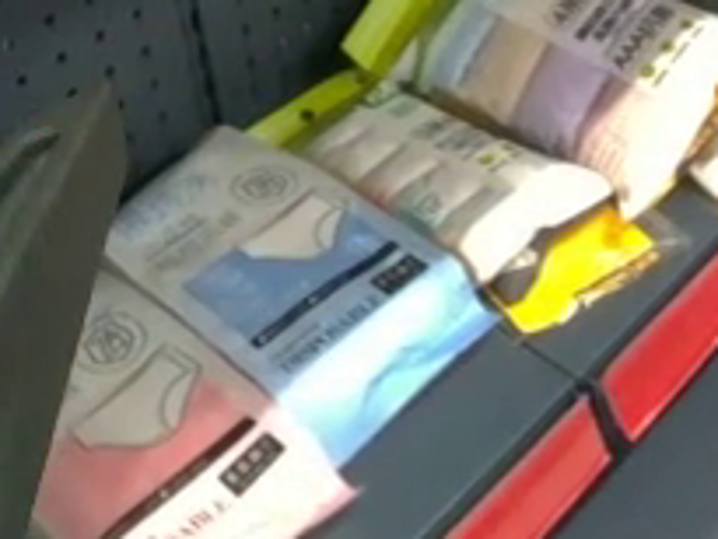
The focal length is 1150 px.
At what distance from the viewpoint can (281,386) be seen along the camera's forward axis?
0.552m

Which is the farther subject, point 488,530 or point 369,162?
point 369,162

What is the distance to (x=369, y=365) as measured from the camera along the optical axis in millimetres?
567

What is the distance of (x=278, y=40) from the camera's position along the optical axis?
748 millimetres

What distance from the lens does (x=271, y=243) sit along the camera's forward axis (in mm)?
616

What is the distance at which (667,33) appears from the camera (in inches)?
25.44

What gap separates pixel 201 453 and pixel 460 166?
21.7cm

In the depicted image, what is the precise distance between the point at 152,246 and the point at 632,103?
27.6 centimetres

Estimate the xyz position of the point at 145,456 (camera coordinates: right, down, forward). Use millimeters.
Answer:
(-94, 84, 542)

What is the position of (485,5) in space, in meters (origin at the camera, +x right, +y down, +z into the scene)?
(0.081, -0.166, 0.715)

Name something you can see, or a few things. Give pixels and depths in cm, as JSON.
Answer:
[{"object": "shelf packets", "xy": [411, 190], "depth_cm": 64.0}]

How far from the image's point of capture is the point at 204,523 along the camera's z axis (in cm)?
52.1

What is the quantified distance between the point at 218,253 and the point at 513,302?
15.7 cm

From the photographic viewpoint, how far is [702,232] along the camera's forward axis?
2.137 feet

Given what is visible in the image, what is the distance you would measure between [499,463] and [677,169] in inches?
8.09

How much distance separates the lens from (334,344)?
565mm
